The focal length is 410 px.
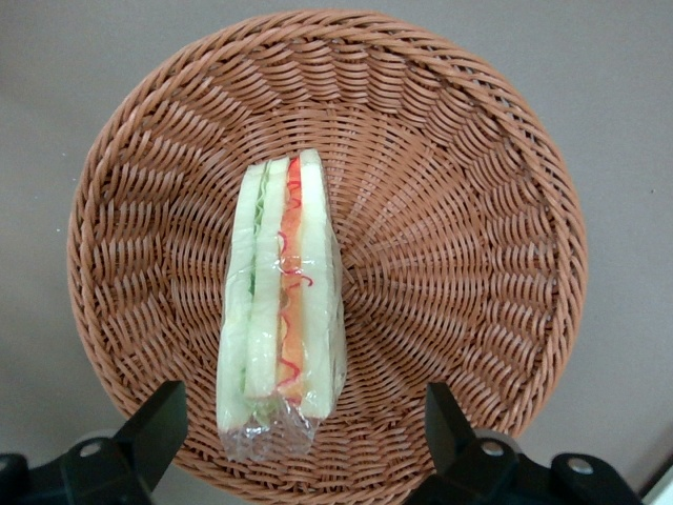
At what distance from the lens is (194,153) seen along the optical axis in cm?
25.5

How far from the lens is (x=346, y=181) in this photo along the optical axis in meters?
0.258

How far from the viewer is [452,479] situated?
88 millimetres

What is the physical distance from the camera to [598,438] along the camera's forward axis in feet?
0.989

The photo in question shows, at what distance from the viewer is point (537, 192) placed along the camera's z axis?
8.53 inches

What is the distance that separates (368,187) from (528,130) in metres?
0.095

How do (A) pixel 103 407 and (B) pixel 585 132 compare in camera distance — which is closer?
(B) pixel 585 132

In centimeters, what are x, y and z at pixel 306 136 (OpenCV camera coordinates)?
(-2.0, -7.6, 25.4)

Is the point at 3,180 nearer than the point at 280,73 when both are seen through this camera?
No

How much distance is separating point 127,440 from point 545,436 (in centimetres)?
29.7

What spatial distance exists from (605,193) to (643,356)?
12.1 cm

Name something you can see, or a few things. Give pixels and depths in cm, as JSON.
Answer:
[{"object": "wrapped sandwich", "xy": [281, 305], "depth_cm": 18.2}]

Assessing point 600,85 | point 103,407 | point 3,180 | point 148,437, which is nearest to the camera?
point 148,437

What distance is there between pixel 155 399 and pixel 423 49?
19.3 centimetres

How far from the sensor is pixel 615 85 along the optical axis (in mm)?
255

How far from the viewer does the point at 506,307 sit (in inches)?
10.10

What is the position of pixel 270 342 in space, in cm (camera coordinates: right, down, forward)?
(-2.9, 3.6, 17.3)

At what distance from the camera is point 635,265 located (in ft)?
0.905
